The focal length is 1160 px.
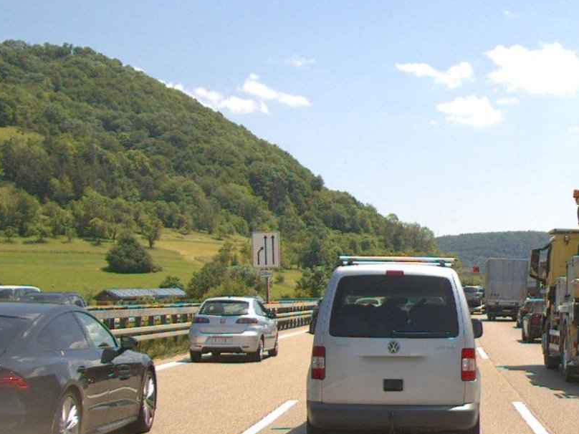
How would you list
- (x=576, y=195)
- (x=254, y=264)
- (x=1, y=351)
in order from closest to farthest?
(x=1, y=351) < (x=576, y=195) < (x=254, y=264)

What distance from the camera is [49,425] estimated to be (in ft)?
32.2

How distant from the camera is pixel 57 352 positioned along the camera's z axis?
1037 centimetres

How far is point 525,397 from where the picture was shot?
17.4 meters

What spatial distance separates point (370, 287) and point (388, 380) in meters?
2.34

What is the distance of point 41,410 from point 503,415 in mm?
7140

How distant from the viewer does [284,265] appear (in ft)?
176

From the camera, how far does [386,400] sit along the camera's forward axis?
10621 mm

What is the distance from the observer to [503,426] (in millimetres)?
13595

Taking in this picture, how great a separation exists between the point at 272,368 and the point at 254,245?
29269 millimetres

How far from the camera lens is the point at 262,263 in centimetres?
5358

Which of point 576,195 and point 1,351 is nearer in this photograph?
point 1,351

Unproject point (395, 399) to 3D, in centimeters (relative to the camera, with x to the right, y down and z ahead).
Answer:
(96, 161, 1061)

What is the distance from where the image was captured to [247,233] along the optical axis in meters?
53.6

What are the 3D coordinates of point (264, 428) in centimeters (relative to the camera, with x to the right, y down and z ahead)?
(-30, 233, 1343)

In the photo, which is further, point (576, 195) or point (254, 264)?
point (254, 264)

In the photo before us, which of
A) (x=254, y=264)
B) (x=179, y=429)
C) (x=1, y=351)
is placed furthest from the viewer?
(x=254, y=264)

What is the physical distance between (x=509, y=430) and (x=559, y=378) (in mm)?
8721

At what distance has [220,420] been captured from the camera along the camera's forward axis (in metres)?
14.5

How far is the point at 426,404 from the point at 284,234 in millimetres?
43155

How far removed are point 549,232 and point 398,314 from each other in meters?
15.2

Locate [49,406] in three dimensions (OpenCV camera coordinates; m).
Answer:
(-1.95, 1.49, 9.80)

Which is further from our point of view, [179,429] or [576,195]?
[576,195]
